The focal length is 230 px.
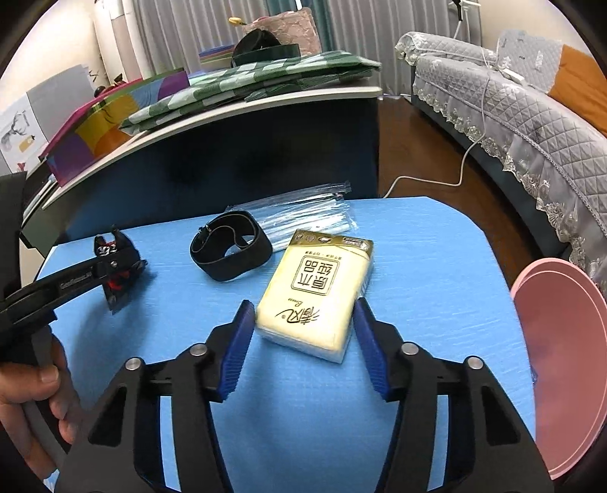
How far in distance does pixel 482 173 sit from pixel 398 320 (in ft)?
3.081

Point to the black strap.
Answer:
[230, 250]

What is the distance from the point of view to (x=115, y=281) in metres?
0.160

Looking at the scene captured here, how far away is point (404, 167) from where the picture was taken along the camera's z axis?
777 mm

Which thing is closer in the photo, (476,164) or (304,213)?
(304,213)

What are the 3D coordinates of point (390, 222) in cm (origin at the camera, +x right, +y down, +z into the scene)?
(7.1, -2.2, 18.2)

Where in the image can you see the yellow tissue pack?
[317, 300]

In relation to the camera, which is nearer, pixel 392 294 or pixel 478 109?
pixel 392 294

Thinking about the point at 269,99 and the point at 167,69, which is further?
the point at 167,69

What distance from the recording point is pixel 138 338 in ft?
0.474

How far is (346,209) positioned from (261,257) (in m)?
0.082

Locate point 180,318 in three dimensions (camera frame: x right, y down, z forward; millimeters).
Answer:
(-93, 53, 153)

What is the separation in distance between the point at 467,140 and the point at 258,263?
3.189 feet

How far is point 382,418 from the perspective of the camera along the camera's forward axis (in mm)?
94

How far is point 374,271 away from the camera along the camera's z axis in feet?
0.509

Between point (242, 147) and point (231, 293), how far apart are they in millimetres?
116

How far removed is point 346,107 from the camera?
14.4 cm

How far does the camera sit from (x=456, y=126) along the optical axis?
2.380 ft

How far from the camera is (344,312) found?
0.114 meters
